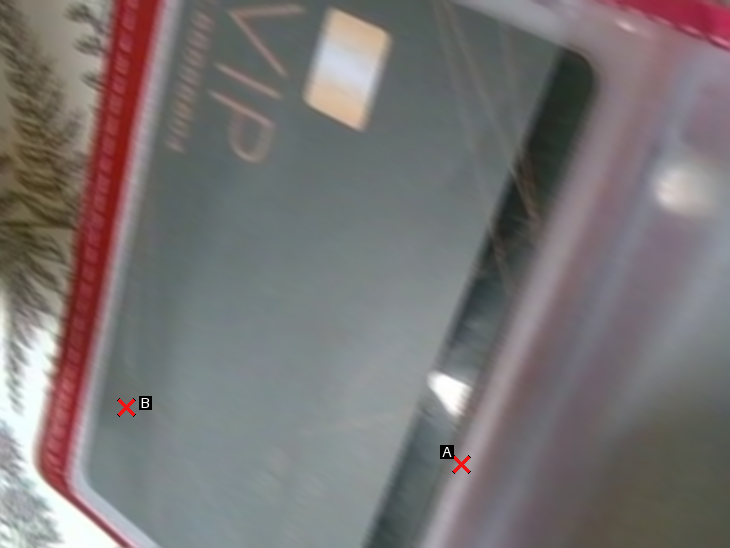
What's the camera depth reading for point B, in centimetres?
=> 13.2 cm
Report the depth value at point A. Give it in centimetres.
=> 9.6 cm
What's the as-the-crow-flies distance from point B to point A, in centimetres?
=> 6.0 cm
